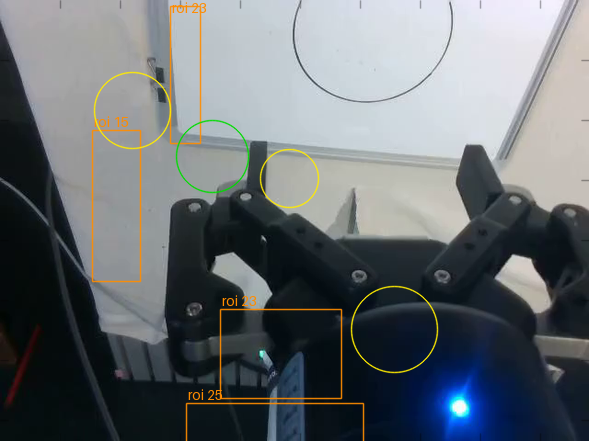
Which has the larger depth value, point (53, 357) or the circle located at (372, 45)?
Point (53, 357).

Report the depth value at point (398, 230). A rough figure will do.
About 72 cm.

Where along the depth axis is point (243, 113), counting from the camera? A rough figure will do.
About 61 cm.

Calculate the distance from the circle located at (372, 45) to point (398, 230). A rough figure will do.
About 26 cm.

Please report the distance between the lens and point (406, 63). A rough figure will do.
About 56 cm.

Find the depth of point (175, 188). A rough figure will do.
About 70 cm.

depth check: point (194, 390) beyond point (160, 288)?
Yes.

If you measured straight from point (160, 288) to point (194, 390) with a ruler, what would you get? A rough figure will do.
About 31 cm.

